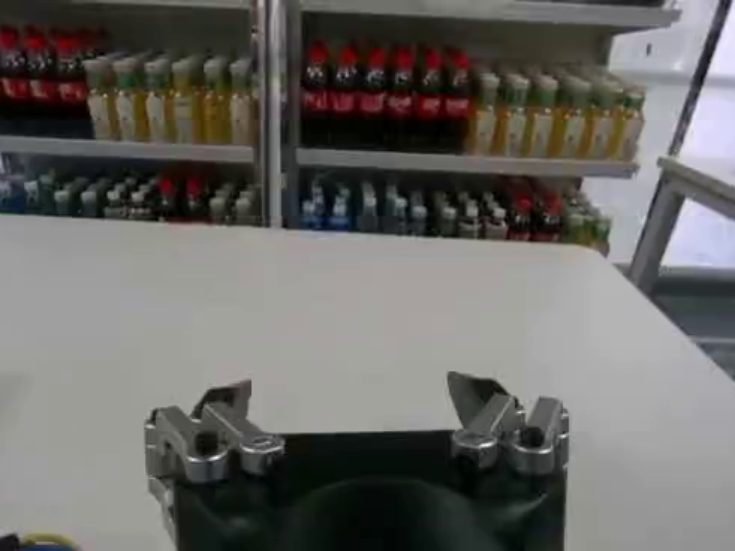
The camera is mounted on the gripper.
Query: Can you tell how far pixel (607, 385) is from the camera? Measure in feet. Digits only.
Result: 1.3
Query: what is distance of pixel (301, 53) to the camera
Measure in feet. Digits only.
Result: 3.9
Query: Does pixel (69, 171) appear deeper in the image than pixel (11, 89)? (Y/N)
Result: Y
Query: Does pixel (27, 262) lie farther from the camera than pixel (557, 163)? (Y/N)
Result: N
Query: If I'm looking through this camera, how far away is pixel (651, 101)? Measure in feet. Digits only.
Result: 5.8
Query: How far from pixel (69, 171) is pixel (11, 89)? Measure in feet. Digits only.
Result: 1.0
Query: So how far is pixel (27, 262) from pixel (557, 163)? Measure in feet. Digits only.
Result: 3.9
